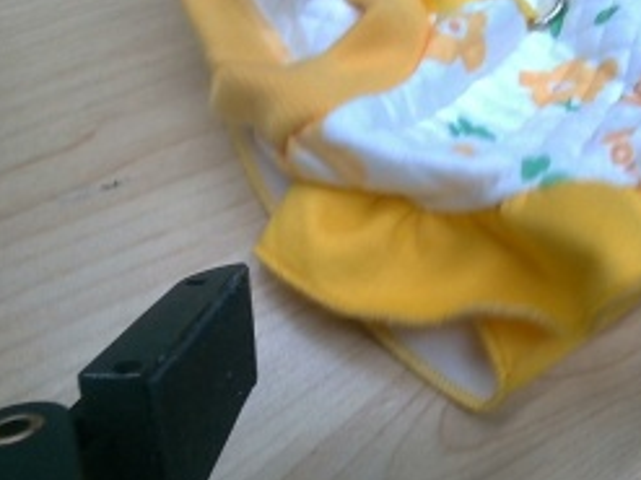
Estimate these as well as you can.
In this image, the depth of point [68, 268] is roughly 15.0 centimetres.
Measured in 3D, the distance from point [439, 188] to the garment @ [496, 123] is 4.0 centimetres.
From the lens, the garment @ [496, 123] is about 15.3 centimetres away.
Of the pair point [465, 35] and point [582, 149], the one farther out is point [465, 35].
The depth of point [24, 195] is 16.3 centimetres.
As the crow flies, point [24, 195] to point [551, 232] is 13.6 centimetres.
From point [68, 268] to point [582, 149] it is 13.1 centimetres.
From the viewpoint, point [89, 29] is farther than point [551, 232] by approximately 9.0 centimetres.
